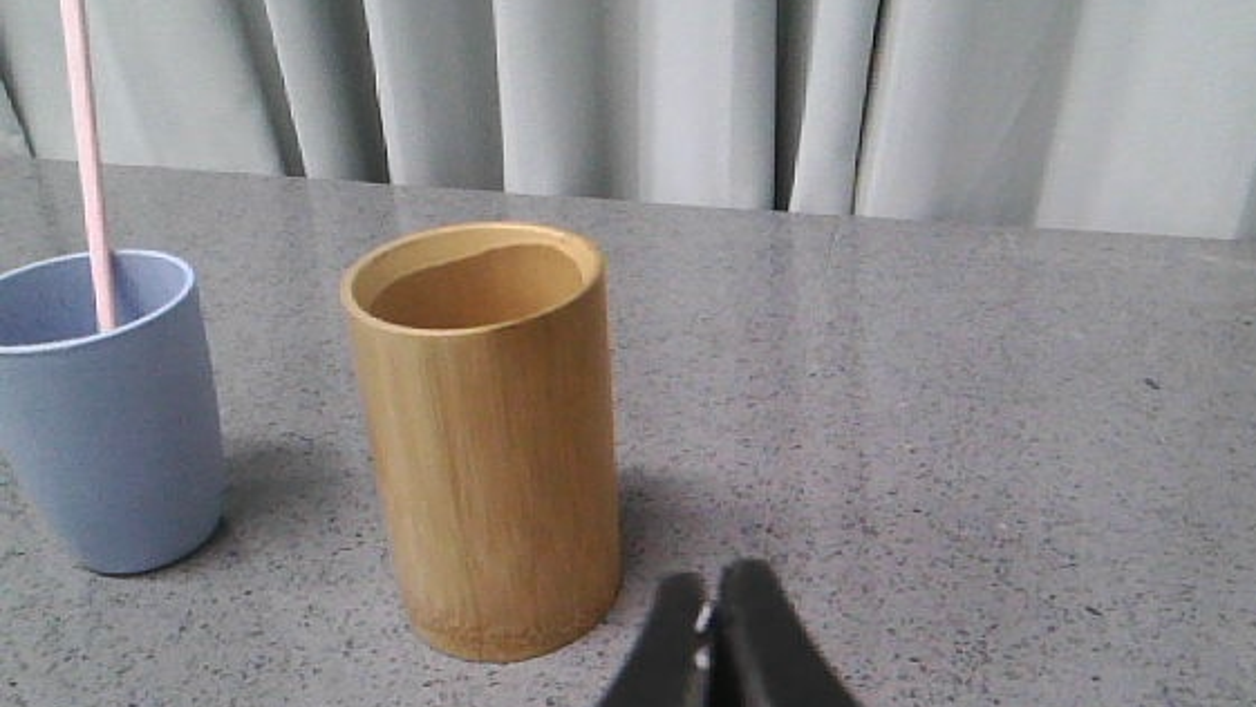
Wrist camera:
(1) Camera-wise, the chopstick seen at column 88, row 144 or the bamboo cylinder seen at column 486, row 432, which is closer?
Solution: the bamboo cylinder
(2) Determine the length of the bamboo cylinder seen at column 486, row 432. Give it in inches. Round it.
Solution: 6 inches
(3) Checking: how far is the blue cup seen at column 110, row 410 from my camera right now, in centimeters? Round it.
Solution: 37 centimeters
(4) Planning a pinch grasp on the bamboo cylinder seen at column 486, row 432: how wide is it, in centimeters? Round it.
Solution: 8 centimeters
